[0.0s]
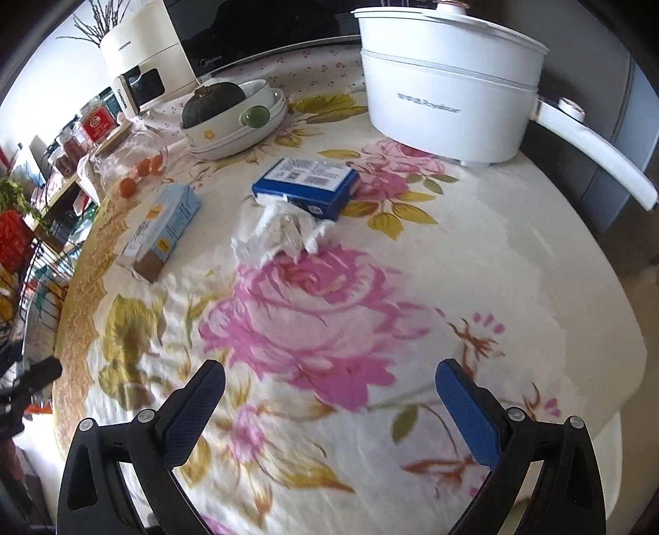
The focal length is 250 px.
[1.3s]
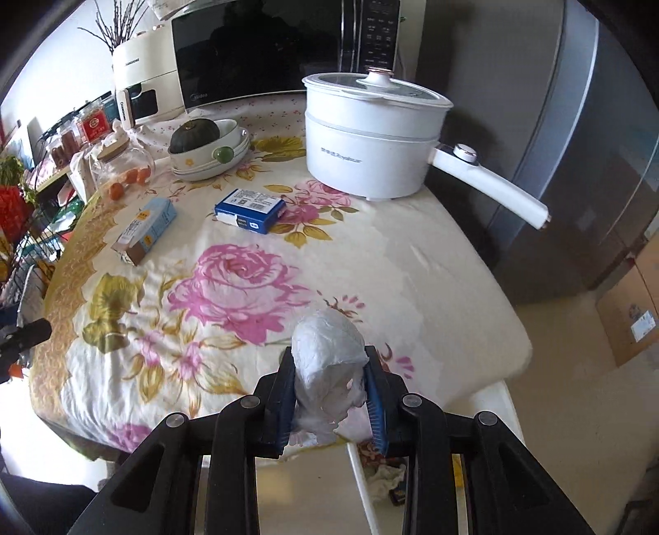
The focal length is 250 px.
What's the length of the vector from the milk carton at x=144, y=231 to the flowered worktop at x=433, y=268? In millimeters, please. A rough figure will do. 412 mm
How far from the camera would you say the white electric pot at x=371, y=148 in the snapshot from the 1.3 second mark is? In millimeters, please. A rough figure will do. 300 mm
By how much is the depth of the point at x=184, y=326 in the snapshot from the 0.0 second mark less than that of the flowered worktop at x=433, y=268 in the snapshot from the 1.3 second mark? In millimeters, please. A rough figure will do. 112 mm
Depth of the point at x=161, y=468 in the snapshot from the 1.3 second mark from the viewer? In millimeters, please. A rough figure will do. 43 mm
